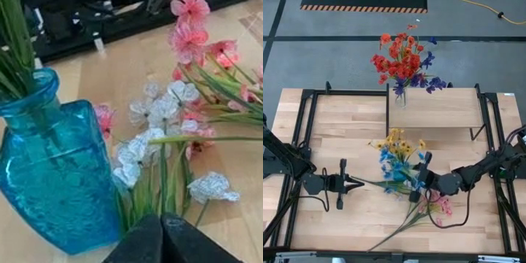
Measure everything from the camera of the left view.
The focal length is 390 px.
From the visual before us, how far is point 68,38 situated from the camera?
654mm

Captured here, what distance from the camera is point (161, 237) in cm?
8.7

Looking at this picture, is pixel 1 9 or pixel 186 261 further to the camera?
pixel 1 9

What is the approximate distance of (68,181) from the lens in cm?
25.0

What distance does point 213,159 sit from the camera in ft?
1.093

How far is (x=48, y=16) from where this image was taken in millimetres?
637

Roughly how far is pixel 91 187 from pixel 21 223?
0.352ft

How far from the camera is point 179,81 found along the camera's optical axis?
40.3cm

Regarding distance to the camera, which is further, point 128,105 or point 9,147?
point 128,105

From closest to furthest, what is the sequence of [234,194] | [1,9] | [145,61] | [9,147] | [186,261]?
[186,261] < [1,9] < [9,147] < [234,194] < [145,61]

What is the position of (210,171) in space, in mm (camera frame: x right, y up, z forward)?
(63, -33, 319)

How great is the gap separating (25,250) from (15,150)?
107mm

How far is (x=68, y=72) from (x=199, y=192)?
1.201 feet

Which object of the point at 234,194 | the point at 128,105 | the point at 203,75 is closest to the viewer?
the point at 234,194

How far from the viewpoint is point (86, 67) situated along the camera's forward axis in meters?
0.595

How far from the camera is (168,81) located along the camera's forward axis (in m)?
0.479

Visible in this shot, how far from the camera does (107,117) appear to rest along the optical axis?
43.8 cm

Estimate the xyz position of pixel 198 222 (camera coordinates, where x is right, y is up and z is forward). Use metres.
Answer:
(0.048, -0.065, 0.278)

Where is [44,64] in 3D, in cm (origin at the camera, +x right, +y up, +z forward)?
(-14.6, 11.0, 65.3)

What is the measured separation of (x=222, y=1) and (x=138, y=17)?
5.24 inches

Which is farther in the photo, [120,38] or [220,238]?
[120,38]

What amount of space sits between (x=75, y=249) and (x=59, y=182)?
0.063m

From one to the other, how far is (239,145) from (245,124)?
3.0 centimetres
